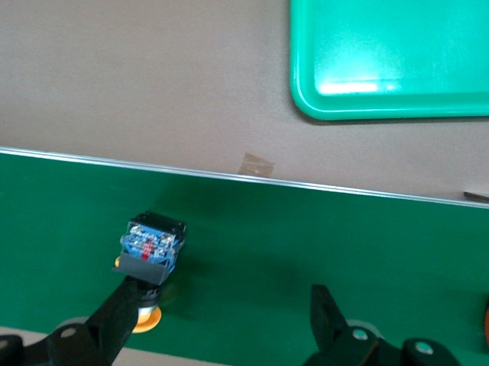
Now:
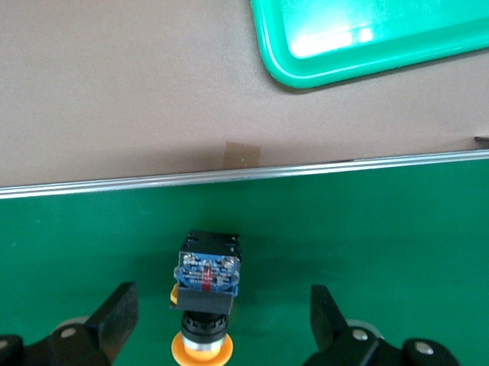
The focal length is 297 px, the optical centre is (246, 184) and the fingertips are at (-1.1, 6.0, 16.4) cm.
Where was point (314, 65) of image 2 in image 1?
[333, 103]
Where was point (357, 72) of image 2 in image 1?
[368, 115]
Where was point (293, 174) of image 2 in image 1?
[285, 185]
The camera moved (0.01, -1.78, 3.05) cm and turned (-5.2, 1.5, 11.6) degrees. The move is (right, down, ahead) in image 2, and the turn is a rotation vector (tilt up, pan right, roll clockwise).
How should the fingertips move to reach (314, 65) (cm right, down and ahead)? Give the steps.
In image 1: (333, 103)
Lens distortion: small
With the camera's turn undone = (333, 103) rotated by (5.2, -1.5, -11.6) degrees = (306, 58)
Shift in x = 306 - 314 = -8 px, too small to triangulate
Estimated depth ≈ 21.2 cm
Right of the camera = (x - centre x) × depth / focal length = (314 - 246) × 21.2 / 297 = 4.9 cm
Down from the camera = (y - centre y) × depth / focal length = (65 - 184) × 21.2 / 297 = -8.5 cm
From the fingertips = (right, down, depth) - fingertips = (4.9, -8.5, 21.2) - (-1.1, 6.0, 16.4) = (6.0, -14.5, 4.8) cm
Is that point where the fingertips would close? no
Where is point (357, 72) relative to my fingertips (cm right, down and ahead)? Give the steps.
In image 1: (368, 115)
Lens distortion: small
With the camera's turn undone = (368, 115) rotated by (5.2, -1.5, -11.6) degrees = (343, 64)
Shift in x = 343 - 357 = -14 px
Pixels from centre = 343 - 246 = 97 px
Depth = (focal length × move right - pixels from centre × move ahead) / shift = (297 × 0.01 - 97 × 3.05) / (-14) = (2.97 - 295.85) / (-14) = -292.88 / (-14) = 20.9 cm
Right of the camera = (x - centre x) × depth / focal length = (357 - 246) × 20.9 / 297 = 7.8 cm
Down from the camera = (y - centre y) × depth / focal length = (72 - 184) × 20.9 / 297 = -7.9 cm
From the fingertips = (right, down, depth) - fingertips = (7.8, -7.9, 20.9) - (-1.1, 6.0, 16.4) = (8.9, -13.9, 4.5) cm
Is that point where the fingertips would close? no
